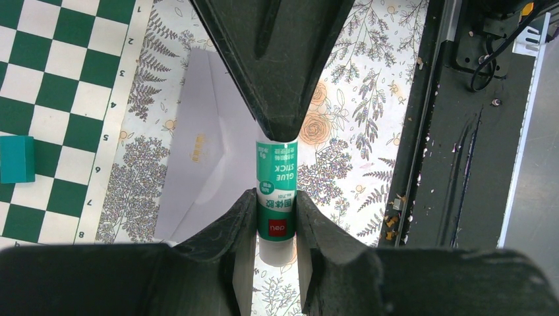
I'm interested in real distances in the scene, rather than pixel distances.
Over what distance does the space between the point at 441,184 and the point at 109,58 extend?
416mm

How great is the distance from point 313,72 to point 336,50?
0.842 feet

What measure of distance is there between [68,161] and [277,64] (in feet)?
1.034

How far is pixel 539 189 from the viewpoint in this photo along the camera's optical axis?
0.357 metres

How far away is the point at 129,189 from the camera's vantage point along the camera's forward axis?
0.317 m

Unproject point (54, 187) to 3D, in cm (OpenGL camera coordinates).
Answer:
(-25.0, -3.0, -30.9)

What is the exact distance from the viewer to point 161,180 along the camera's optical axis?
320mm

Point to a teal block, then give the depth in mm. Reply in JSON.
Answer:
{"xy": [16, 160], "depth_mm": 293}

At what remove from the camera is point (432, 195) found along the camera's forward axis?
346 mm

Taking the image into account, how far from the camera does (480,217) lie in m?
0.349

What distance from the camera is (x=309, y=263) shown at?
0.276 ft

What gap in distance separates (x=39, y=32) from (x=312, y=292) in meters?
0.397

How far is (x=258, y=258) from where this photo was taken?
13.00 inches

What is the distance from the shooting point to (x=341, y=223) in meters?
0.338

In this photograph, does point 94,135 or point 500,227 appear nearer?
point 94,135

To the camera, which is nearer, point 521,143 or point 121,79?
point 121,79

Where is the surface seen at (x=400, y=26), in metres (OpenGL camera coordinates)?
(0.146, 0.164, -0.342)
